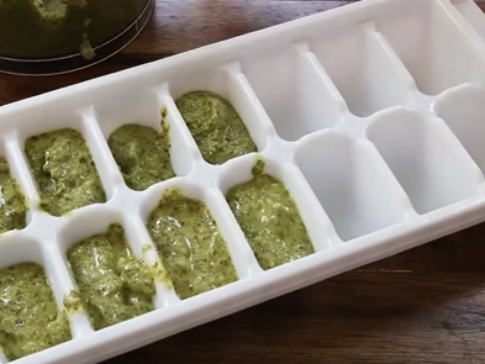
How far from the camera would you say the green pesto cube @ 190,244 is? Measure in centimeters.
Around 40.7 cm

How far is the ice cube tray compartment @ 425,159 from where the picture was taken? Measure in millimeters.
Around 435 mm

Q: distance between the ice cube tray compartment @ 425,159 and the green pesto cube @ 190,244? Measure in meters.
Around 0.093 m

